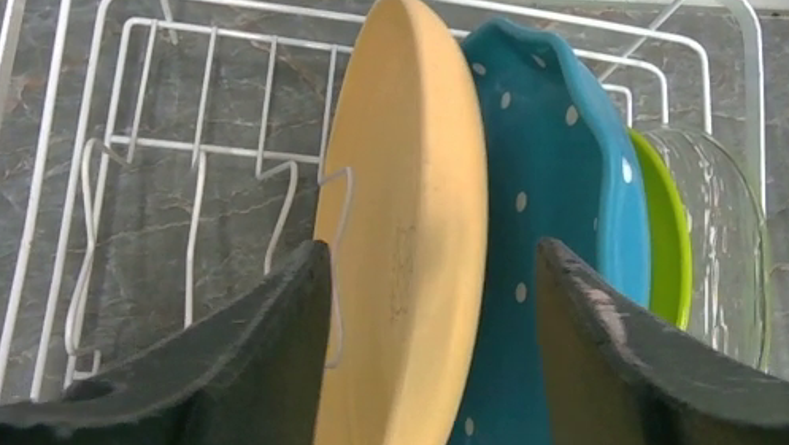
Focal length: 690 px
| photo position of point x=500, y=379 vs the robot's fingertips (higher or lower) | lower |
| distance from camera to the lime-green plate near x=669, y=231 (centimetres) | 25 |
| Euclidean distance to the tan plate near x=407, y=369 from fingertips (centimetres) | 5 |
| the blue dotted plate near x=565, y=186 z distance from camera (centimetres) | 22 |
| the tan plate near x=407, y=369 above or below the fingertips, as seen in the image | below |
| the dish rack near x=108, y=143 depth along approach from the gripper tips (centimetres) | 15 |
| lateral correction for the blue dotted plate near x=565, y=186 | right |
